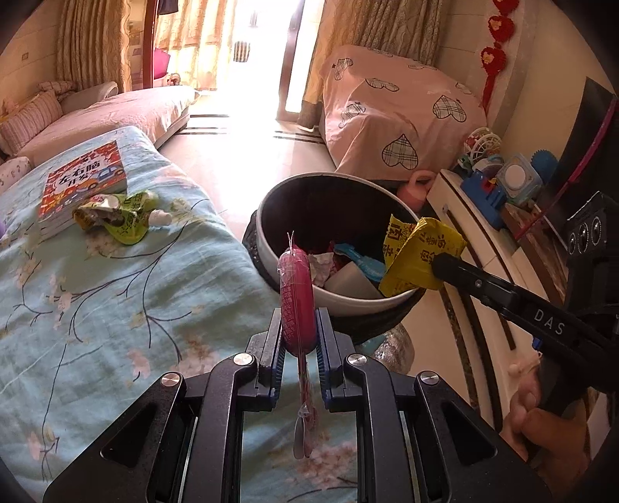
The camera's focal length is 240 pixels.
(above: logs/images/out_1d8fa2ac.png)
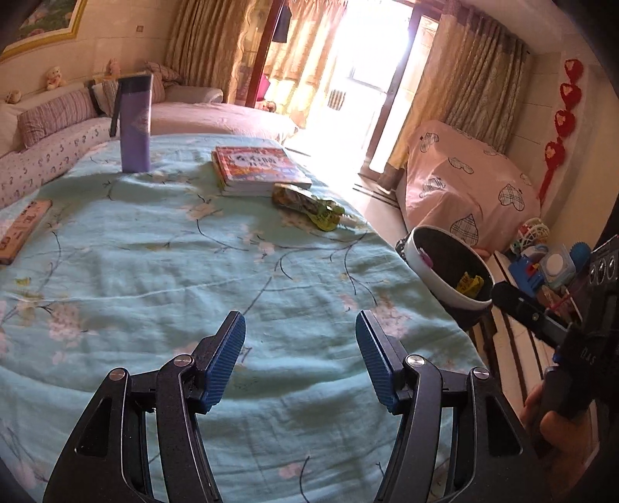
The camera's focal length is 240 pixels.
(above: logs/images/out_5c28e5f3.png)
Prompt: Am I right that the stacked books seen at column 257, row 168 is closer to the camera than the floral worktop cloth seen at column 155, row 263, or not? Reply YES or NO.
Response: NO

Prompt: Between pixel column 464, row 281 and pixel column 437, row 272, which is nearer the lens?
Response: Looking at pixel column 437, row 272 and pixel column 464, row 281, what sits nearer the lens is pixel column 464, row 281.

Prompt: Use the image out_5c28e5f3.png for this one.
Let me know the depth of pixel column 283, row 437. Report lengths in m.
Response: Along the camera's viewing axis, pixel column 283, row 437 is 0.142 m out.

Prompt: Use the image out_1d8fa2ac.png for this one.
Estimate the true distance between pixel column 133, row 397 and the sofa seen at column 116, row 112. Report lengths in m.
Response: distance from pixel column 133, row 397 to the sofa seen at column 116, row 112 is roughly 1.518 m

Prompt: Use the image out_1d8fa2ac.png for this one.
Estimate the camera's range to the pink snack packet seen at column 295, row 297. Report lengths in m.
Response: The distance from the camera to the pink snack packet seen at column 295, row 297 is 0.097 m.

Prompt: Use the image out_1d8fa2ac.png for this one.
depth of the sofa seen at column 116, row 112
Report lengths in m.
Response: Measured from the camera, the sofa seen at column 116, row 112 is 0.891 m away.

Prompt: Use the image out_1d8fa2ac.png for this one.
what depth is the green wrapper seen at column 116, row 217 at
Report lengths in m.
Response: The depth of the green wrapper seen at column 116, row 217 is 0.220 m.

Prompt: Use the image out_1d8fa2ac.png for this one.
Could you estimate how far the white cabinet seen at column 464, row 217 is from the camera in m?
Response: The camera is separated from the white cabinet seen at column 464, row 217 by 0.869 m.

